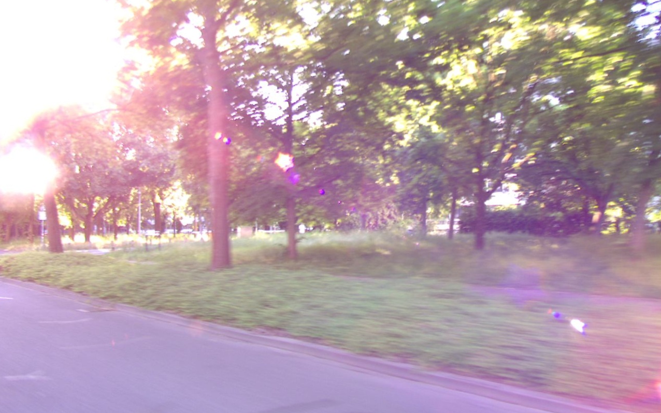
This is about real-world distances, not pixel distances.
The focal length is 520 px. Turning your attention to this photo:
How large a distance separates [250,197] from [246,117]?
318cm

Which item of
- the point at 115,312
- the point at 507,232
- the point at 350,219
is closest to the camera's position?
the point at 115,312

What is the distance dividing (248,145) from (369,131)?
4574 millimetres

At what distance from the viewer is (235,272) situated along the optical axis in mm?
10986

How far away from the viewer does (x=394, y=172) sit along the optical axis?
23274 millimetres

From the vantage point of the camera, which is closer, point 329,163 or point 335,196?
point 329,163

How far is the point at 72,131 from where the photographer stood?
74.7 ft

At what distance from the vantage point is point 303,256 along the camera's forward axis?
2010 centimetres

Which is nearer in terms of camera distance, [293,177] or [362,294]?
[362,294]

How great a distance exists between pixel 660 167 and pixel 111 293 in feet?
39.1

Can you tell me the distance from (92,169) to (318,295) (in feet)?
113

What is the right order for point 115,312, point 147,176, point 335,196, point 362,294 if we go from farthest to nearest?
1. point 147,176
2. point 335,196
3. point 115,312
4. point 362,294

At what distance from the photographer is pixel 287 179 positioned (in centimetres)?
1849

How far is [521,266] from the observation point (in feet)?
41.3

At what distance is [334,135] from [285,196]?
2822 millimetres

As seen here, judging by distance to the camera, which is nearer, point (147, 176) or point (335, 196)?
point (335, 196)

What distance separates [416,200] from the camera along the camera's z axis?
76.2ft

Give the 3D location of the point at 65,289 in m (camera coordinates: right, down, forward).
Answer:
(-6.80, 2.10, 14.12)

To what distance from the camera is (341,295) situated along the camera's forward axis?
802 cm

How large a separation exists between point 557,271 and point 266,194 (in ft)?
34.1

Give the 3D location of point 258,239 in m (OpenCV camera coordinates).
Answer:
(-3.36, 1.53, 25.17)

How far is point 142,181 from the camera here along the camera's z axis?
39.9 meters

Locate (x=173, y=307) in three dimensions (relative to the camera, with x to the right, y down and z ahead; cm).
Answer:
(-285, 180, 979)
